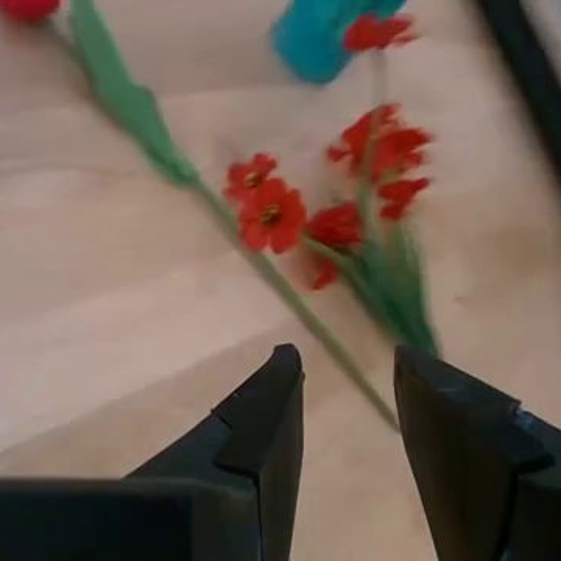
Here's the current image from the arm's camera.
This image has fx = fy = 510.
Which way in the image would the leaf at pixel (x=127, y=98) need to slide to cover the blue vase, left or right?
right

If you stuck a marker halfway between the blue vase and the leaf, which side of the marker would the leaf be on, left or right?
left

